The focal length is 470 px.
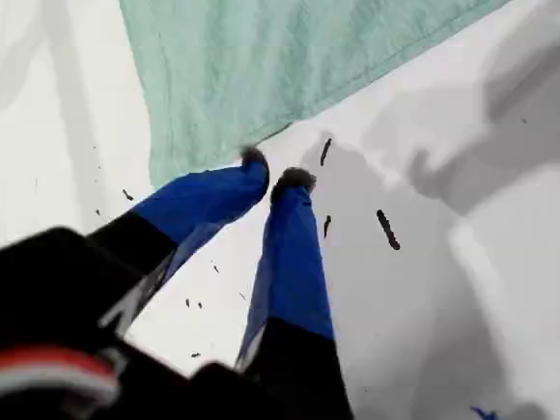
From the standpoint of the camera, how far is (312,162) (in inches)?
6.88

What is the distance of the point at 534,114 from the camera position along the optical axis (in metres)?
0.131

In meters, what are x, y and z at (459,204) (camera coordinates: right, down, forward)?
(0.054, -0.002, 0.145)

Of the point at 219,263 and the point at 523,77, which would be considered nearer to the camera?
the point at 523,77

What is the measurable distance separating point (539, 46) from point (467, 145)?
31mm

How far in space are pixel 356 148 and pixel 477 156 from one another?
4.0 centimetres

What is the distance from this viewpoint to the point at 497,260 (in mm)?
140

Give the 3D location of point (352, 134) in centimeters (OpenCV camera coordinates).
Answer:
(2.5, -2.6, 16.4)

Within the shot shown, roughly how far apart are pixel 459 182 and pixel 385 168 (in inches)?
0.94

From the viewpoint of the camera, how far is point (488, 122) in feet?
0.452

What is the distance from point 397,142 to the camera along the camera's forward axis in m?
0.155

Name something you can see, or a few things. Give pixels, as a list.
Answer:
- tshirt (278, 52)

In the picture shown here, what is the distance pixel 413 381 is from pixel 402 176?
2.73 inches

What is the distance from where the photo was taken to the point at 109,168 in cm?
27.4

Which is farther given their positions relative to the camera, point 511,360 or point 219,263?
point 219,263

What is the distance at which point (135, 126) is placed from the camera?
0.250 metres

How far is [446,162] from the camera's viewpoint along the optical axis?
146 mm
